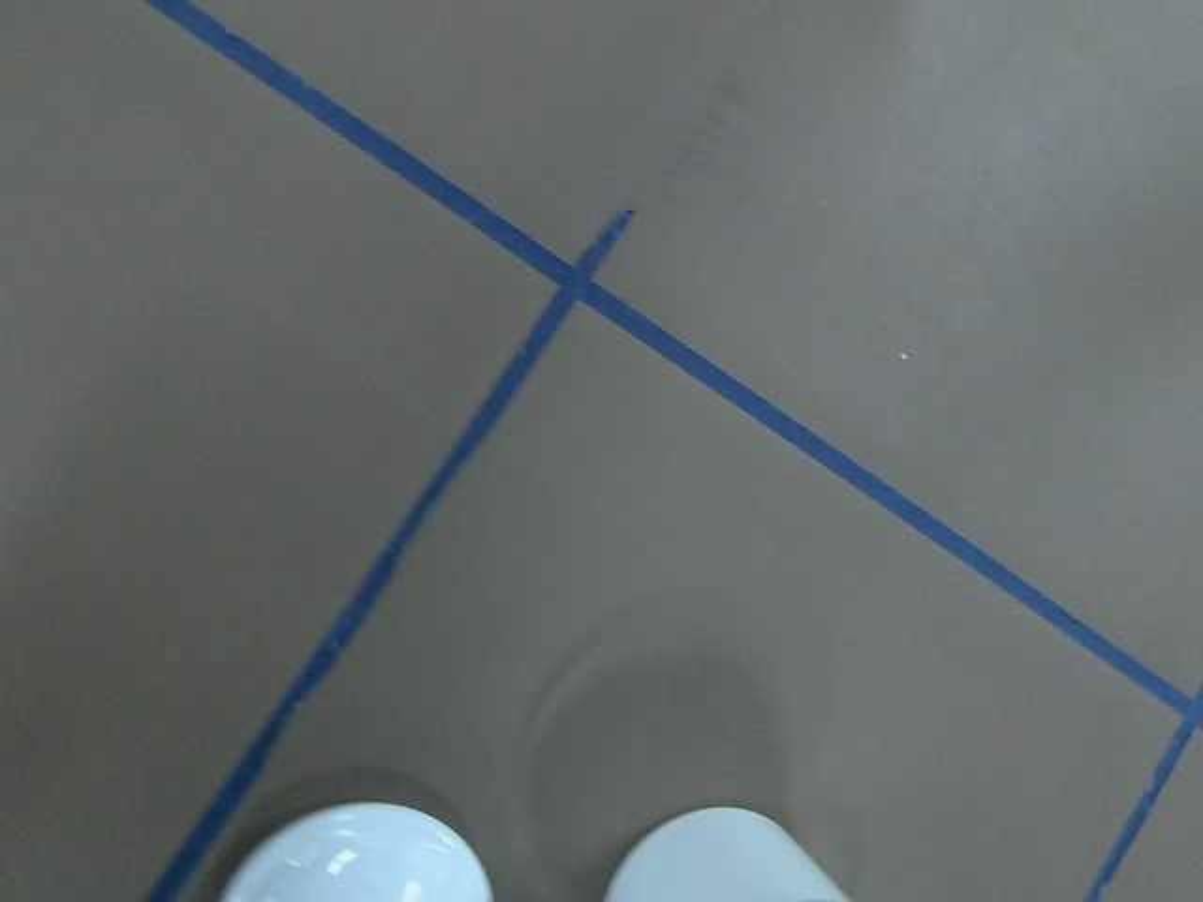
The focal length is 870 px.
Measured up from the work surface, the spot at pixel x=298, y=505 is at 0 cm.
